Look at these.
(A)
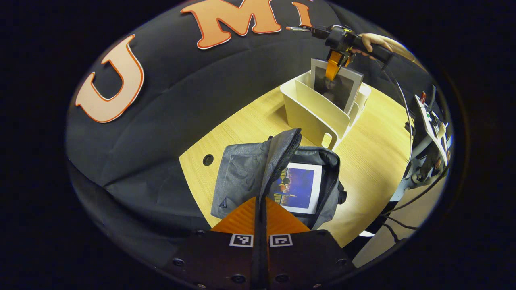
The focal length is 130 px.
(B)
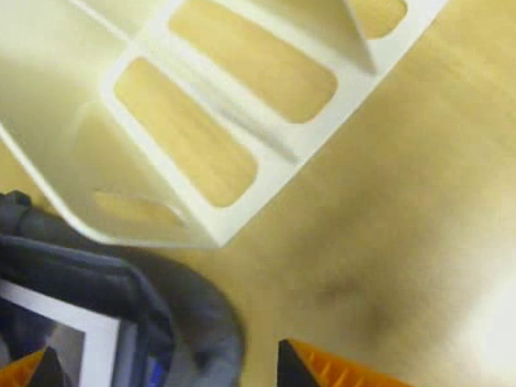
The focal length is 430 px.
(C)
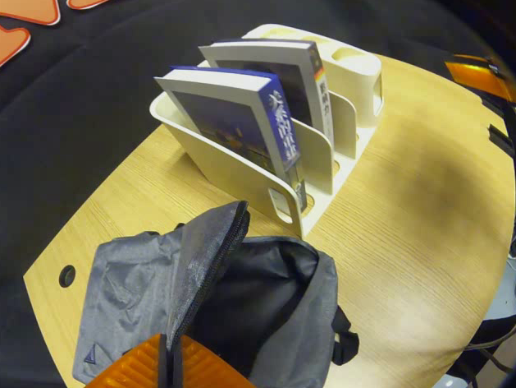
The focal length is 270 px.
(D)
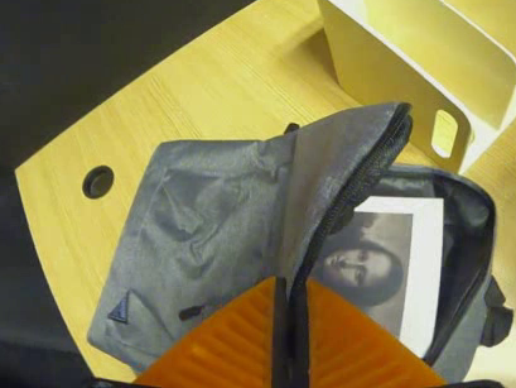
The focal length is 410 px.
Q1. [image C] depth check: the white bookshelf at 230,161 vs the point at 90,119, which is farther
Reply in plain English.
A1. Comparing the white bookshelf at 230,161 with the point at 90,119, the object at greater depth is the point at 90,119.

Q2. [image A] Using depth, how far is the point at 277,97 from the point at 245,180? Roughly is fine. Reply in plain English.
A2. The Euclidean distance from the point at 277,97 to the point at 245,180 measures 49 centimetres.

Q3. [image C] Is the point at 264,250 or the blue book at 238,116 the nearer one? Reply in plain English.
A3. The nearer to the camera, of the point at 264,250 and the blue book at 238,116, is the blue book at 238,116.

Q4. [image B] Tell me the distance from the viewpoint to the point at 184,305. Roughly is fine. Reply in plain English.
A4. The point at 184,305 appears at a camera distance of 27 centimetres.

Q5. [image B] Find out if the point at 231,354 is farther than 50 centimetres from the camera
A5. No

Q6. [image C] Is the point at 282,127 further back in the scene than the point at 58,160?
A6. No

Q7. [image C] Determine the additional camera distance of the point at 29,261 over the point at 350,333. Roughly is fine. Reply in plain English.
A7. The front-to-back separation from the point at 350,333 back to the point at 29,261 is 19 centimetres.

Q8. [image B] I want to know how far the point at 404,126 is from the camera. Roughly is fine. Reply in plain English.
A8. In camera coordinates, the point at 404,126 has a depth of 25 centimetres.

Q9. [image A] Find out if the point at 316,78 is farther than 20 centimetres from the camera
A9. Yes

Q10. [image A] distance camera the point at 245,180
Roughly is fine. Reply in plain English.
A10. Looking through the camera, the point at 245,180 is about 41 centimetres away.

